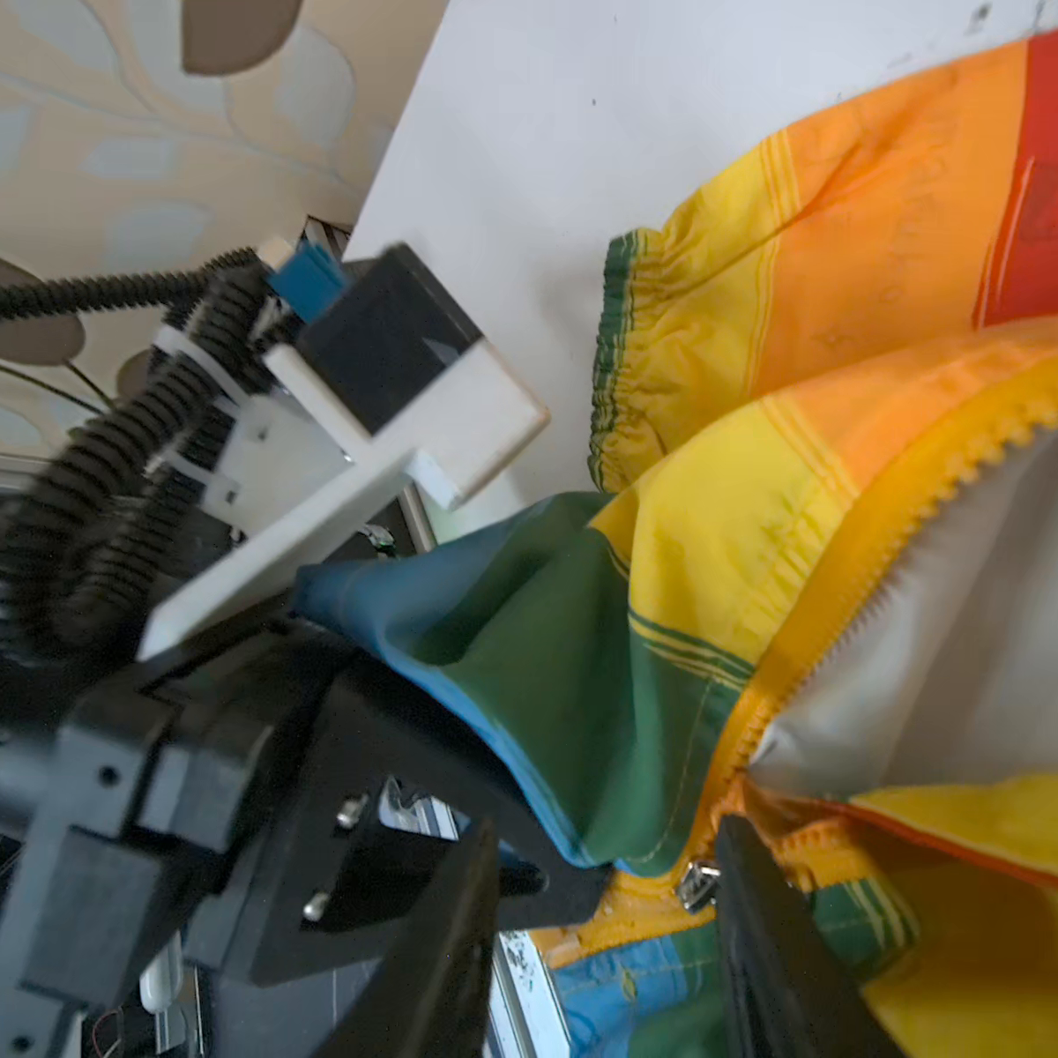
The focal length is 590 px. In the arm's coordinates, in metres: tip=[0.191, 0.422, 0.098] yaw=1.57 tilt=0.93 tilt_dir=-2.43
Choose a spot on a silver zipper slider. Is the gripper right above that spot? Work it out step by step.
Silver zipper slider: pixel (698, 887)
Where the gripper would land: (740, 792)
Offset right in the picture ~ 0.022 m, after correcting for the viewing angle (in raw pixels, the point is left of the landing spot)
Offset up in the picture ~ 0.002 m
Picture right, in the arm's axes = (cos(yaw), sin(yaw)) = (cos(1.57), sin(1.57)) = (0.001, 1.000)
Picture up, in the arm's axes = (-sin(yaw), cos(yaw)) = (-1.000, 0.001)
Move = offset right * picture right + offset up * picture up = 0.022 * (0.001, 1.000) + 0.002 * (-1.000, 0.001) = (-0.002, 0.022) m
Target = tip + move = (0.191, 0.422) + (-0.002, 0.022) = (0.189, 0.444) m
Distance to move = sqrt((-0.002)**2 + 0.022**2) = 0.022 m
Lined up (within 0.02 m)? 0.022 >= 0.02, so no
